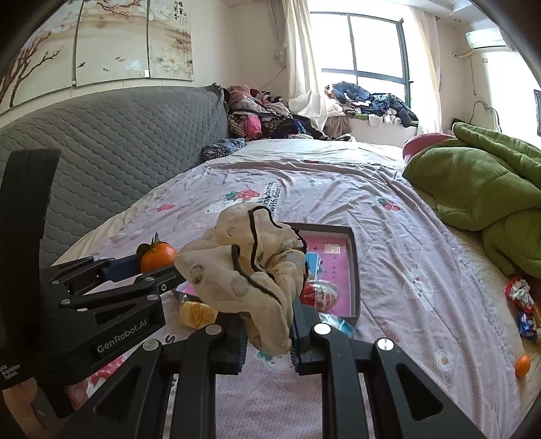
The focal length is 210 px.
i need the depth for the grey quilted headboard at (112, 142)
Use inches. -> Roughly 25 in.
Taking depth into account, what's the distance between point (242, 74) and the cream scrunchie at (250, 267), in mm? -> Roughly 2941 mm.
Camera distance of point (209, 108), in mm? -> Roughly 1339 mm.
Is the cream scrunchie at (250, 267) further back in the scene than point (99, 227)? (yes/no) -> No.
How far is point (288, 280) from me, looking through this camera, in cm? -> Roughly 9 cm.
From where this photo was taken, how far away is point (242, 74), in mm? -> Roughly 2095 mm.
